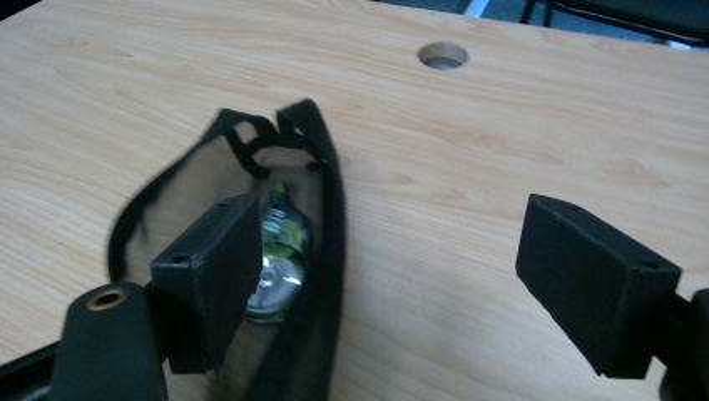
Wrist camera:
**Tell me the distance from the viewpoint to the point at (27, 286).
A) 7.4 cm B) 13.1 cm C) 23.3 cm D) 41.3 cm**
C)

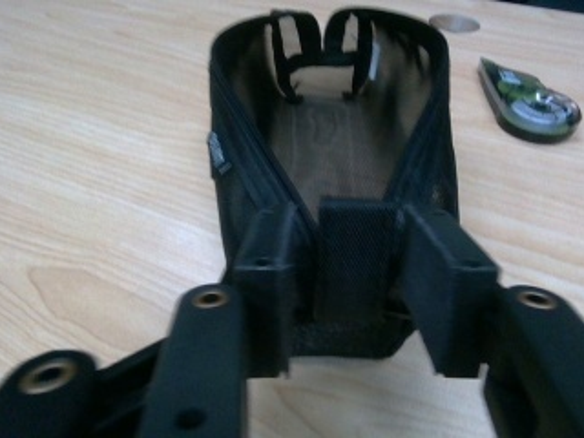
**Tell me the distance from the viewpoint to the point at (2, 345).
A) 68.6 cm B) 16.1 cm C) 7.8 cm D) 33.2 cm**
B)

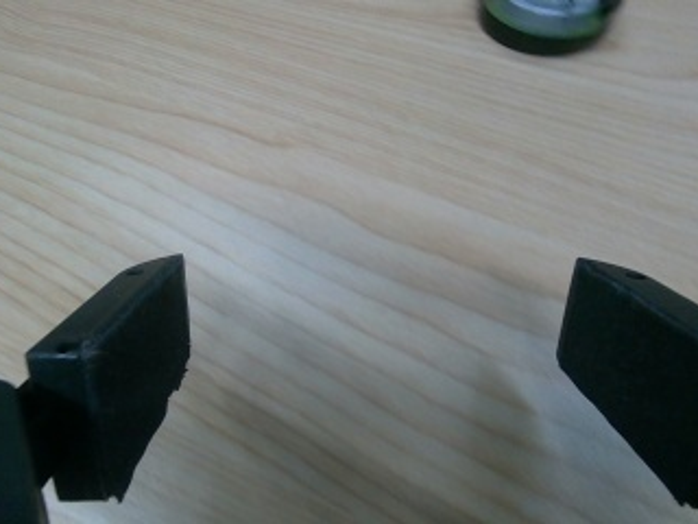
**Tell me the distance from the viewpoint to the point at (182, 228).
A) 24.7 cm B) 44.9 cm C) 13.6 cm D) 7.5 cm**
C)

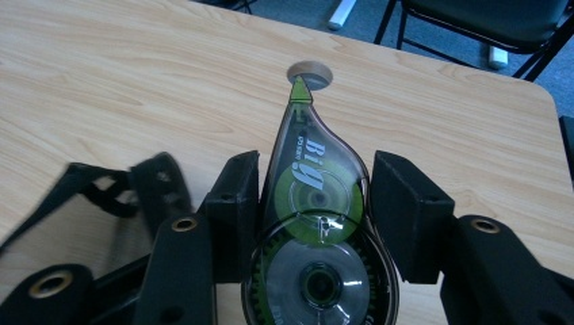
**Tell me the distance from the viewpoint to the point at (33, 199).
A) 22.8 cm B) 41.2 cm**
A)

